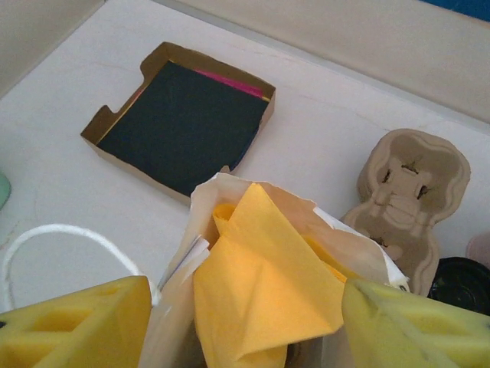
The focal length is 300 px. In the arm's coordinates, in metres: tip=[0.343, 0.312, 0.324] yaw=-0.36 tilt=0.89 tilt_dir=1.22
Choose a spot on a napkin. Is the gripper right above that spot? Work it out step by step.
Napkin: pixel (268, 295)
Going straight down, the gripper lands at: (248, 303)
Error right in the image: about 0.011 m
Error up in the image: about 0.004 m
Image right, in the arm's axes = (cos(yaw), sin(yaw)) = (cos(-0.36), sin(-0.36)) = (0.936, -0.352)
Image up, in the arm's axes = (-sin(yaw), cos(yaw)) = (0.352, 0.936)
Move = error right * image right + error up * image up = 0.011 * (0.936, -0.352) + 0.004 * (0.352, 0.936) = (0.012, 0.000) m
Goal = tip + move = (0.343, 0.312) + (0.012, 0.000) = (0.355, 0.312) m
Distance to move = sqrt(0.012^2 + 0.000^2) = 0.012 m
Lined up (within 0.02 m)? 0.012 < 0.02, so yes
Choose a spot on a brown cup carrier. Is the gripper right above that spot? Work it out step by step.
Brown cup carrier: pixel (414, 178)
Going straight down, the gripper lands at: (248, 303)
Error right in the image: about 0.216 m
Error up in the image: about 0.160 m
Image right, in the arm's axes = (cos(yaw), sin(yaw)) = (cos(-0.36), sin(-0.36)) = (0.936, -0.352)
Image up, in the arm's axes = (-sin(yaw), cos(yaw)) = (0.352, 0.936)
Move = error right * image right + error up * image up = 0.216 * (0.936, -0.352) + 0.160 * (0.352, 0.936) = (0.258, 0.074) m
Goal = tip + move = (0.343, 0.312) + (0.258, 0.074) = (0.601, 0.386) m
Distance to move = sqrt(0.258^2 + 0.074^2) = 0.268 m
Lined up (within 0.02 m)? 0.268 >= 0.02, so no
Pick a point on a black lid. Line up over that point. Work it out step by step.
Black lid: pixel (462, 280)
Going straight down, the gripper lands at: (248, 303)
Error right in the image: about 0.257 m
Error up in the image: about 0.036 m
Image right, in the arm's axes = (cos(yaw), sin(yaw)) = (cos(-0.36), sin(-0.36)) = (0.936, -0.352)
Image up, in the arm's axes = (-sin(yaw), cos(yaw)) = (0.352, 0.936)
Move = error right * image right + error up * image up = 0.257 * (0.936, -0.352) + 0.036 * (0.352, 0.936) = (0.253, -0.057) m
Goal = tip + move = (0.343, 0.312) + (0.253, -0.057) = (0.596, 0.255) m
Distance to move = sqrt(0.253^2 + (-0.057)^2) = 0.259 m
Lined up before the move (within 0.02 m)? 0.259 >= 0.02, so no
